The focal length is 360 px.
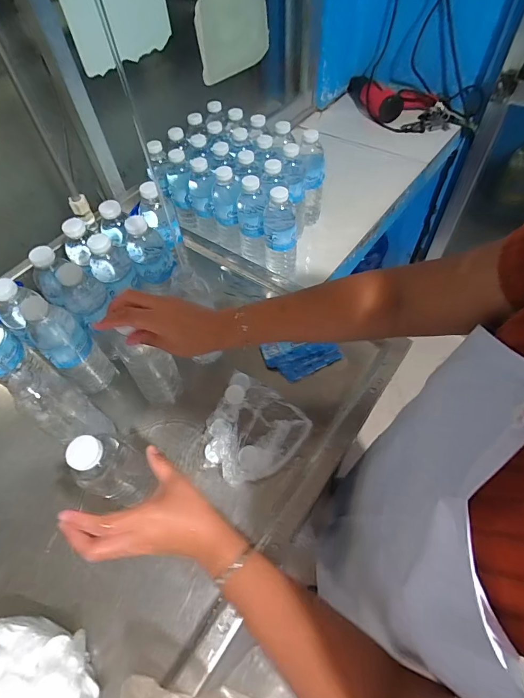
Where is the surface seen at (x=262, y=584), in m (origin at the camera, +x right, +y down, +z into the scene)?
(0.000, 0.220, 0.358)

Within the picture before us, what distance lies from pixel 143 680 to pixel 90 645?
10.8cm

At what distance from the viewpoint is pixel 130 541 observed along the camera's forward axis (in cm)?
36.1

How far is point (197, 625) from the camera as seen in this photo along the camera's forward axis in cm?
43.9

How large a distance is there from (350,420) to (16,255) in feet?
2.28

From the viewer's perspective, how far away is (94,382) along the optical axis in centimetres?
58.9

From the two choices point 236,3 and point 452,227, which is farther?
point 452,227

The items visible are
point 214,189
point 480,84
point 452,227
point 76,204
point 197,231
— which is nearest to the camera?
point 76,204

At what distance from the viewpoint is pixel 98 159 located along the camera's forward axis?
67.9 cm

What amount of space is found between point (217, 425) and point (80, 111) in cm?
59.4

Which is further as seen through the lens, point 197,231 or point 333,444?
point 197,231

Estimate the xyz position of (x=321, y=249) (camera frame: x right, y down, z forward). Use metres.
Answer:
(0.129, -0.227, 0.800)

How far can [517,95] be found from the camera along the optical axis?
88.3 cm

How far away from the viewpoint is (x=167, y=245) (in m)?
0.61

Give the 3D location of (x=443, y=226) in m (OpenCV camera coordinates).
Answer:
(0.695, -0.479, 1.394)

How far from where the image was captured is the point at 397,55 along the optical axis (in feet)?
3.50

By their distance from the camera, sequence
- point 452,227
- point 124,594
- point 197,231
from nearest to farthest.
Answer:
1. point 124,594
2. point 197,231
3. point 452,227

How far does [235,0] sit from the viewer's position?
2.488ft

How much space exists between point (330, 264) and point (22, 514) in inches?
27.20

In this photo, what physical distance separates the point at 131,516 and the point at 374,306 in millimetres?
331

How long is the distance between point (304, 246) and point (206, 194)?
240mm

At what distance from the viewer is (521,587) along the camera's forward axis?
7.97 inches

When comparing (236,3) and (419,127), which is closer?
(236,3)
